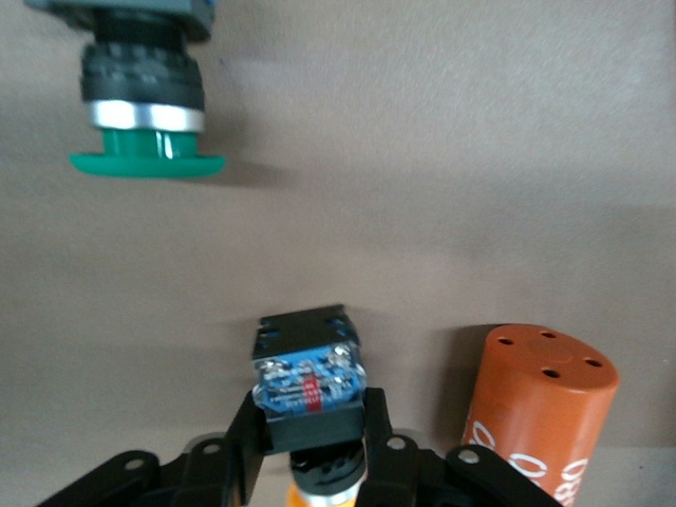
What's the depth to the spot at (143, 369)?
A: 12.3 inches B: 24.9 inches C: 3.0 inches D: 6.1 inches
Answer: D
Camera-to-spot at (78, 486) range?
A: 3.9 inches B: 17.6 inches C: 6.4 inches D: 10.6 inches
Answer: A
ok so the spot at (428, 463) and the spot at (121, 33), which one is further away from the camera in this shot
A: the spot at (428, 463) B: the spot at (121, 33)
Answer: A
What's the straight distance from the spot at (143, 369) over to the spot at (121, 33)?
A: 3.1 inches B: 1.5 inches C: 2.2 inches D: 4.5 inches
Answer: D
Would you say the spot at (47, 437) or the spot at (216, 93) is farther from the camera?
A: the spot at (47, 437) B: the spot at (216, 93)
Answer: A
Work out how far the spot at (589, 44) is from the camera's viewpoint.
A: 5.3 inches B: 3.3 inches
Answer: A
